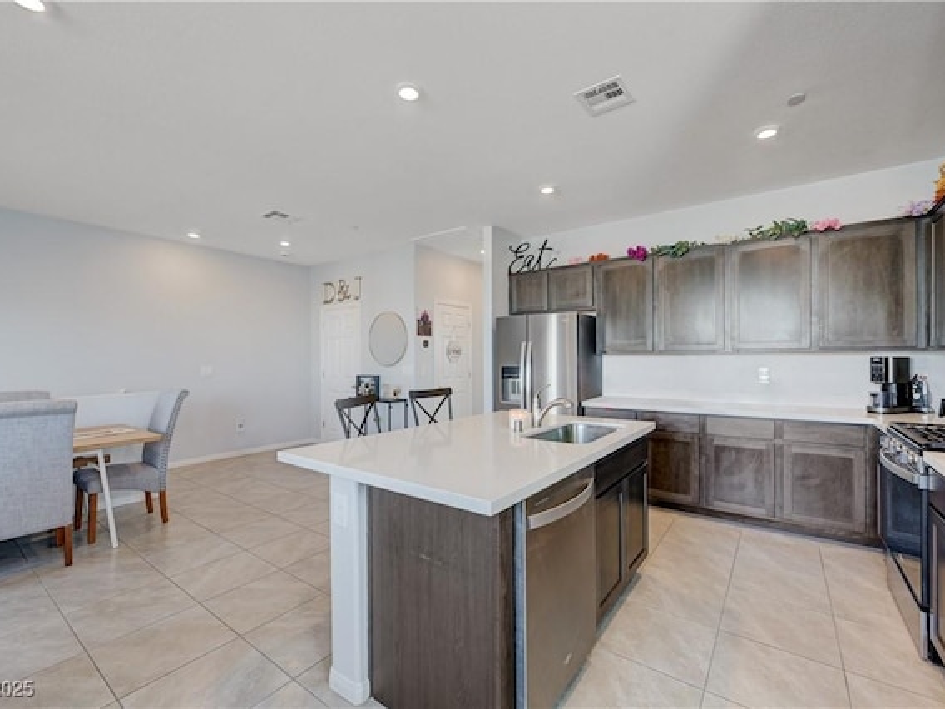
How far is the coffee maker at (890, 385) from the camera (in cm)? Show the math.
Edges: (890, 356), (890, 413)
True size: about 39.7 cm
Size in pixels = 413 - 356 = 57 px
Focal length: about 450 px
Distance from the camera = focal length * true size / size in pixels = 450 * 39.7 / 57 = 313.4 cm
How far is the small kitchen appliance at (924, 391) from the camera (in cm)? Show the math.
Edges: (919, 374), (923, 413)
True size: about 27.4 cm
Size in pixels = sqrt((923 - 919)^2 + (413 - 374)^2) = 39 px
Distance from the camera = focal length * true size / size in pixels = 450 * 27.4 / 39 = 316.2 cm
